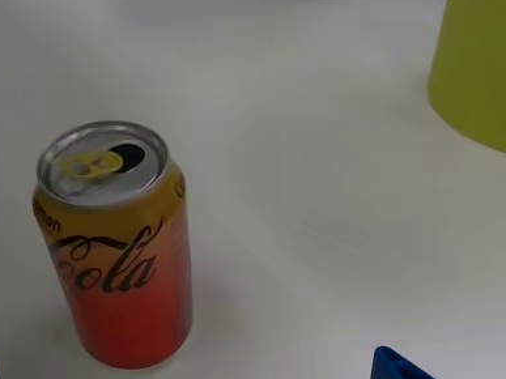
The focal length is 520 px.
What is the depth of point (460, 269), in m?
0.32
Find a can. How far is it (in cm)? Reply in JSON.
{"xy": [117, 247], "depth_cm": 19.9}
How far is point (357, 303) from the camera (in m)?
0.30
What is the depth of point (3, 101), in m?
0.46
